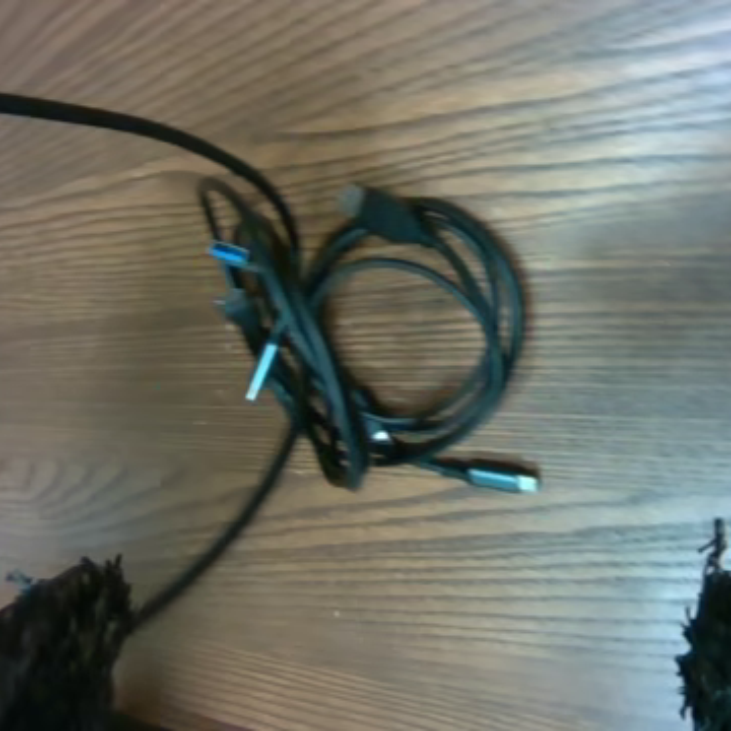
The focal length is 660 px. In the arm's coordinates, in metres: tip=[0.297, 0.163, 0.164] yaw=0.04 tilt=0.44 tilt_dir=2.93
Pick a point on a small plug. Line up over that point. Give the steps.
Small plug: at (382, 212)
Spot straight below the gripper: (611, 321)
Offset right in the picture ≈ -0.090 m
Offset up in the picture ≈ 0.037 m
Picture right, in the arm's axes = (cos(yaw), sin(yaw)) = (cos(0.04), sin(0.04)) = (0.999, 0.040)
Picture up, in the arm's axes = (-sin(yaw), cos(yaw)) = (-0.040, 0.999)
Move = offset right × picture right + offset up × picture up = -0.090 × (0.999, 0.040) + 0.037 × (-0.040, 0.999) = (-0.091, 0.033) m
Goal = tip + move = (0.297, 0.163) + (-0.091, 0.033) = (0.206, 0.196) m
Length of the move = √((-0.091)² + 0.033²) = 0.097 m
Lined up before the move (within 0.02 m)? 0.097 ≥ 0.02, so no
